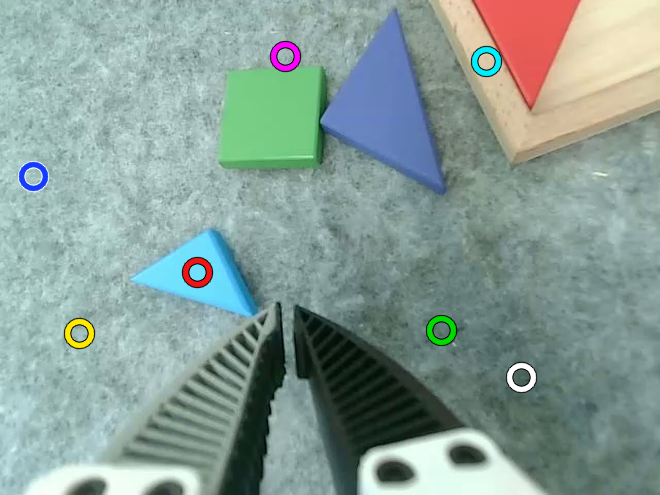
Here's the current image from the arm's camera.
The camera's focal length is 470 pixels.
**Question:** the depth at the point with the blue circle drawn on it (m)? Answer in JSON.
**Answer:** {"value_m": 0.178}

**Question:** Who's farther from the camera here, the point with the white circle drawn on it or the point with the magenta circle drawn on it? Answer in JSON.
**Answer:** {"value": "point with the magenta circle drawn on it"}

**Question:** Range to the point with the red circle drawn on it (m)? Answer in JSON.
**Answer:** {"value_m": 0.150}

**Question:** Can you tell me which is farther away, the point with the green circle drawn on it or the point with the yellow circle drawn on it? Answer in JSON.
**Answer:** {"value": "point with the yellow circle drawn on it"}

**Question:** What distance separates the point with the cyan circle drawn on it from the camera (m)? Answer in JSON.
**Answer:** {"value_m": 0.148}

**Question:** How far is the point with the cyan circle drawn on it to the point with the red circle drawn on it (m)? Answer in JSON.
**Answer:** {"value_m": 0.113}

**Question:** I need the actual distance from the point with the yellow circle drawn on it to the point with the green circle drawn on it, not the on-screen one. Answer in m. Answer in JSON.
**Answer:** {"value_m": 0.121}

